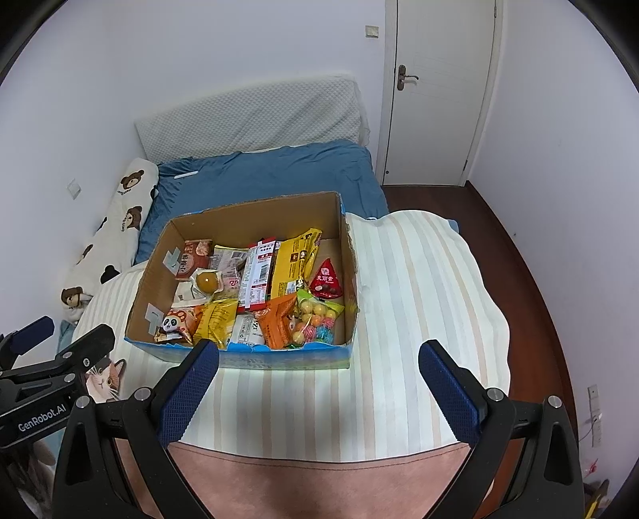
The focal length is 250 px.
the spot at [409, 147]/the spot at [526, 238] closer to camera = The spot at [526, 238]
the white door near [437, 88] to the spot at [402, 225] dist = 1.51 meters
the spot at [484, 322] camera range = 0.33 meters
closer one (the spot at [402, 225], the spot at [288, 115]) = The spot at [402, 225]
line length the spot at [381, 246] to the spot at [177, 184] = 1.35 meters
the white door near [437, 88] camera depth = 1.19 meters
